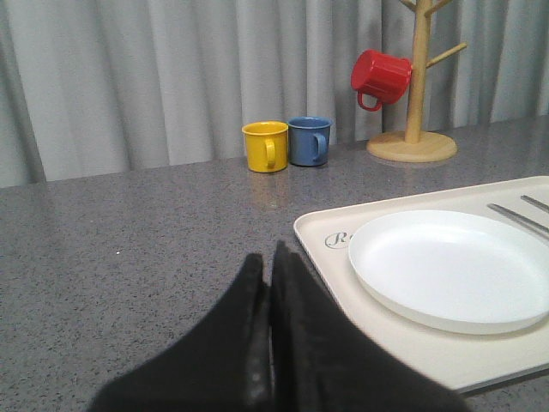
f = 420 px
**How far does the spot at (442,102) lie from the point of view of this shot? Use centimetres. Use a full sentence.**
The spot at (442,102) has a depth from the camera of 84.9cm.

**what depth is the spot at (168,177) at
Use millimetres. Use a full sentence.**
The camera is separated from the spot at (168,177) by 696mm.

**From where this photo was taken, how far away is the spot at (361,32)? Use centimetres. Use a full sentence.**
Measured from the camera, the spot at (361,32) is 75.0cm away.

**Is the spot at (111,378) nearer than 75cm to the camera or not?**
yes

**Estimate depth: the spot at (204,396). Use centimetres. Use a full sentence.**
The spot at (204,396) appears at a camera distance of 5.5cm.

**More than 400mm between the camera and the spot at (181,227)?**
yes

